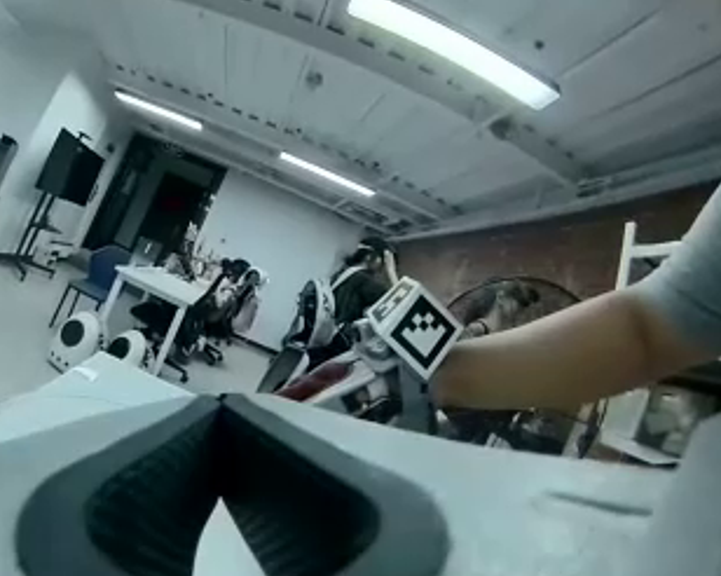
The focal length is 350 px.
please estimate depth for the surface at <394, 129>
I need it in metres. Round it.

3.4 m.

does the surface at <345, 69> sit further than 1.2 m away from the lens

Yes.

The surface at <221, 92> — depth (metres)? Round it.

3.4 m.

From the camera, how far is the surface at <249, 153> (metres)? Round it.

3.9 m.

Which one is more in the foreground, the surface at <478, 347> or the surface at <261, 179>?

The surface at <478, 347>.

what is distance between the surface at <478, 347> and the surface at <249, 153>
I need it in metres. Round it.

4.1 m.

How far away does the surface at <122, 85> sit from the point where this was shot (metres)? Round it.

3.2 m.

